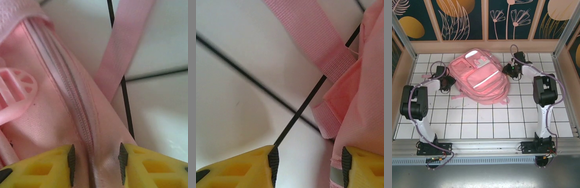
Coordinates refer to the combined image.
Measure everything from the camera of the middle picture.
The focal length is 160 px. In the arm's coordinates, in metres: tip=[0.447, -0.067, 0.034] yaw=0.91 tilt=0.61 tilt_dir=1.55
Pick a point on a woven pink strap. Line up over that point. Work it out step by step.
Woven pink strap: at (320, 44)
Where the gripper would land: (295, 141)
Offset right in the image ≈ 0.021 m
Offset up in the image ≈ 0.069 m
Image right, in the arm's axes = (cos(yaw), sin(yaw)) = (cos(0.91), sin(0.91)) = (0.614, 0.790)
Image up, in the arm's axes = (-sin(yaw), cos(yaw)) = (-0.790, 0.614)
Move = offset right · image right + offset up · image up = 0.021 · (0.614, 0.790) + 0.069 · (-0.790, 0.614) = (-0.042, 0.059) m
Target = tip + move = (0.447, -0.067) + (-0.042, 0.059) = (0.405, -0.008) m
Distance to move = √((-0.042)² + 0.059²) = 0.072 m
Lined up already (within 0.02 m)? 0.072 ≥ 0.02, so no
